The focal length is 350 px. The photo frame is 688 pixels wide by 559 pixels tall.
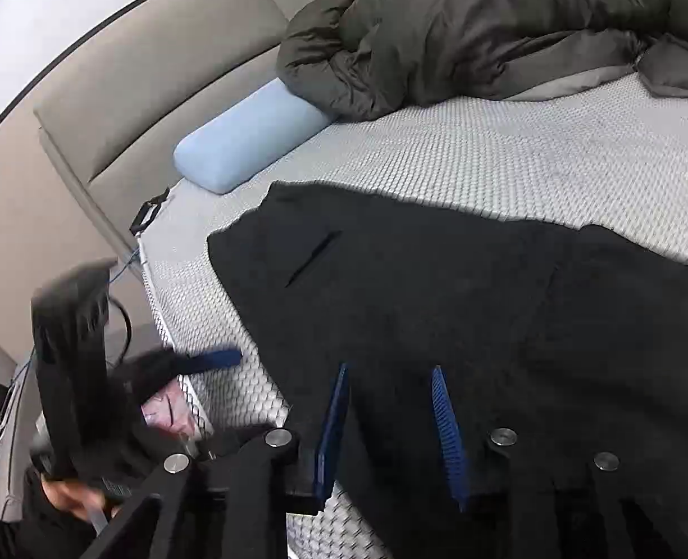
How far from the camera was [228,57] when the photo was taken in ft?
3.128

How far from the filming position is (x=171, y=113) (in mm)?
927

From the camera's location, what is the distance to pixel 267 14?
962mm

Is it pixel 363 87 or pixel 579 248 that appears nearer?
pixel 579 248

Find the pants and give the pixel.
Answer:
[570, 350]

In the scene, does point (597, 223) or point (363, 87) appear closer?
point (597, 223)

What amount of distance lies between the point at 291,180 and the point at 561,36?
54.6cm

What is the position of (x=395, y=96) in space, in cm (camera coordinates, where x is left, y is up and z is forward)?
(-8.8, 34.1, 57.7)

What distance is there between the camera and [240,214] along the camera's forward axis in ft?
1.880

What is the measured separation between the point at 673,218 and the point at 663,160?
0.106 meters

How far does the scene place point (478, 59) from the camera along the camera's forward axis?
44.7 centimetres

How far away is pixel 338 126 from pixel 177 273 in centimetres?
45.9

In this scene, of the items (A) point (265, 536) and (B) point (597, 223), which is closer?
(A) point (265, 536)

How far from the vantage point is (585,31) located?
0.368m

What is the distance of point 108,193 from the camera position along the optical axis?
0.898 metres

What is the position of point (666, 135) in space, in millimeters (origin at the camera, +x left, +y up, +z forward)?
(-376, 178, 248)

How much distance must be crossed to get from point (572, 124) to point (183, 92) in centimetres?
109.3

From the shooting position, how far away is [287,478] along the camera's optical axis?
7.0 centimetres
